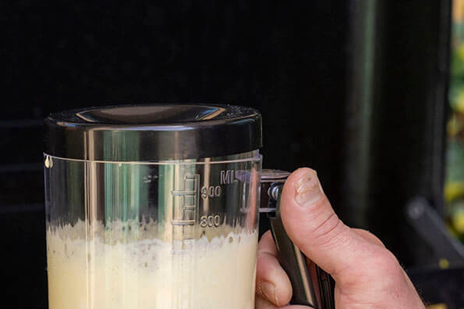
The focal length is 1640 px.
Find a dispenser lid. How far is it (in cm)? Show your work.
Position in the image: (153, 132)
Opposite edges: (45, 135), (260, 129)
Size in the image = √((260 - 45)² + (135 - 129)²) = 215 px
Actual size ≈ 9.7 cm
Depth = focal length · actual size / size in the image = 1640 · 9.7 / 215 = 74.0 cm
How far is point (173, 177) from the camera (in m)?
0.735
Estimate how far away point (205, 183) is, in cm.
74.2
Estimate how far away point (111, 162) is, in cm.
73.6
